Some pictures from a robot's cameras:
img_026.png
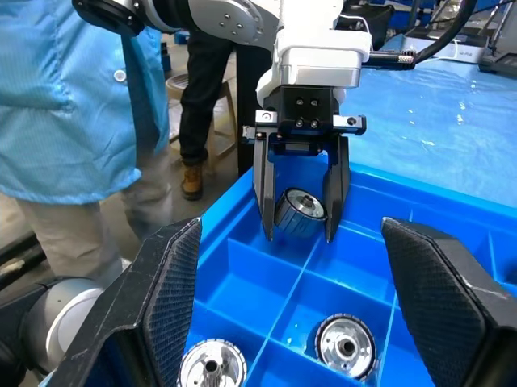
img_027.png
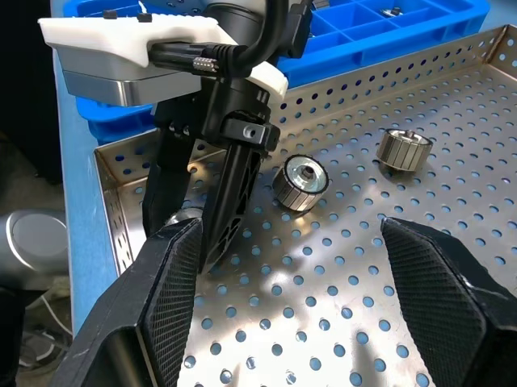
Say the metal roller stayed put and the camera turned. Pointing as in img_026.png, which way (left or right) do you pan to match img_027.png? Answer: Left
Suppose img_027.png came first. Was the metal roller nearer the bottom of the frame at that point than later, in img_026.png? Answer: No
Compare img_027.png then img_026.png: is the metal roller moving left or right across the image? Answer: Left
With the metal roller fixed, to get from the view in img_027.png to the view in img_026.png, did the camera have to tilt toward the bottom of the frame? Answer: No
